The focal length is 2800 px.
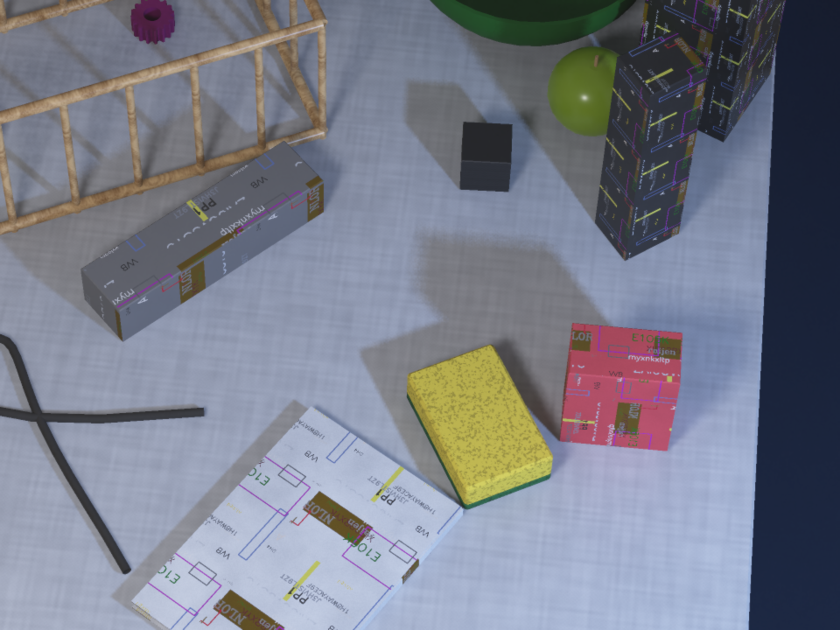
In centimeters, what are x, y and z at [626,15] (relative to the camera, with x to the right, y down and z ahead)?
(15.3, -22.1, 207.2)

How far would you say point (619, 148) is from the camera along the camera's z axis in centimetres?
187.3

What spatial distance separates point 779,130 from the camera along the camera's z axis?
9.569 ft

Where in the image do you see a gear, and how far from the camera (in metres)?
(152, 21), 2.038 metres

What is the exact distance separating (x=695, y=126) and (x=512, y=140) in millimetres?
188

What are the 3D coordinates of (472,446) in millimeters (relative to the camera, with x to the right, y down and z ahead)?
(35, 86, 1833)

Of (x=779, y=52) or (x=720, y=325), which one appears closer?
(x=720, y=325)

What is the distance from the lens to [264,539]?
1.813m

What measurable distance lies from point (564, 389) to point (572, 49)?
31.3 centimetres

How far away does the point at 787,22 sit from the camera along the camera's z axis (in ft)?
9.832

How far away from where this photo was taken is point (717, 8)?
190.1 cm

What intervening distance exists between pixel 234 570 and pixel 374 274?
0.253m

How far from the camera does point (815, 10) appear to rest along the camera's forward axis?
118.36 inches

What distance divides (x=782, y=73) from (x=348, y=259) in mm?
1122

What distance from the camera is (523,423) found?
1.844m

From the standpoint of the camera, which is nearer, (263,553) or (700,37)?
(263,553)

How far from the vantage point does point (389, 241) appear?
1955 mm

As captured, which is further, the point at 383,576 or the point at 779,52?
the point at 779,52
